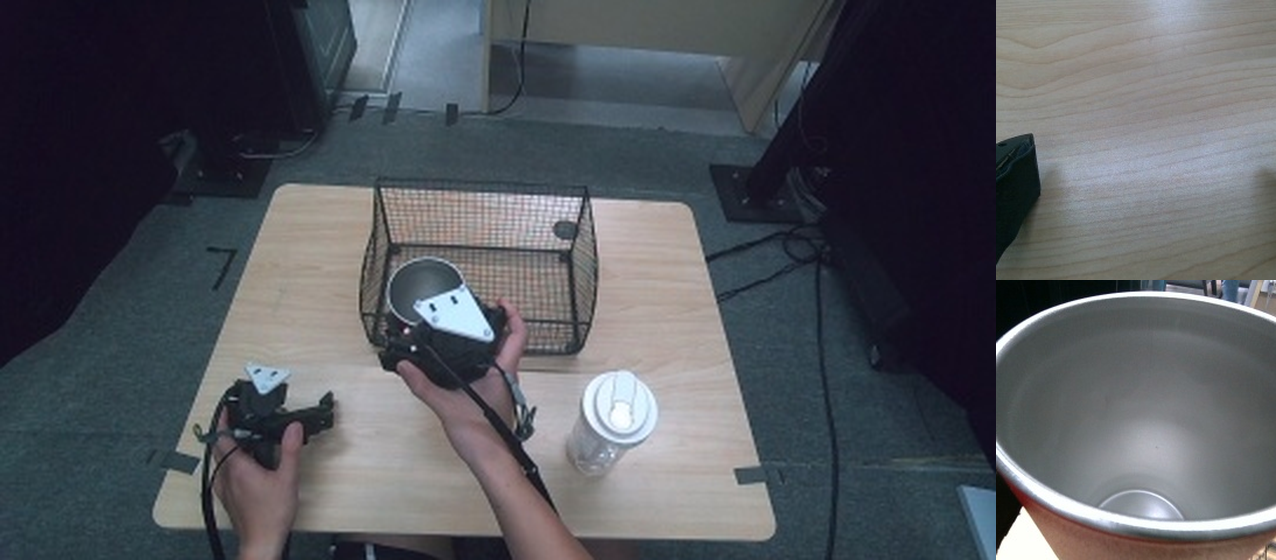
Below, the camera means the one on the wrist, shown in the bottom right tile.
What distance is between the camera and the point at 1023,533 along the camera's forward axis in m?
0.271

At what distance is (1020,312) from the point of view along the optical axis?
3.898 feet

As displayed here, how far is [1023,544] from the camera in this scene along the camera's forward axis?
0.864 ft

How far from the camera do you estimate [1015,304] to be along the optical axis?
1.151m

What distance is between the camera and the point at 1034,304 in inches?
49.27
